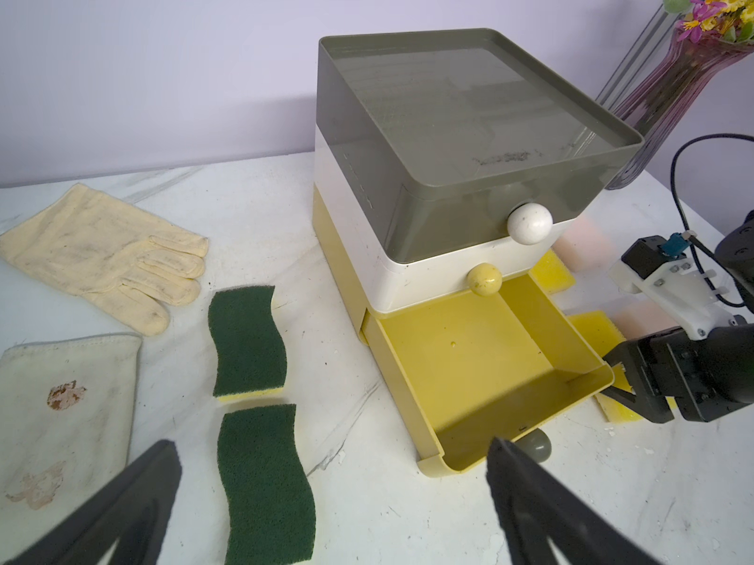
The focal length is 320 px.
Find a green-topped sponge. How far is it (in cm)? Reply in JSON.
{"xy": [261, 472], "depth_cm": 27.1}
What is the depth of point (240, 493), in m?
0.26
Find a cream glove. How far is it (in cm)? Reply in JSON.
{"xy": [97, 248], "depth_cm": 39.7}
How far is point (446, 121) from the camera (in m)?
0.24
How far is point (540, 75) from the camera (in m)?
0.30
